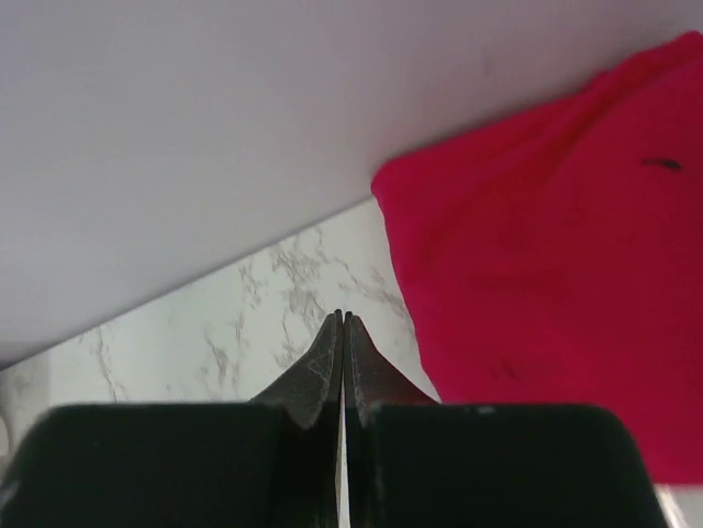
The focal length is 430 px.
How far off is the cloth near (545, 228) from the hand's fingertips?
A) 16.3 cm
B) 7.6 cm
A) 16.3 cm
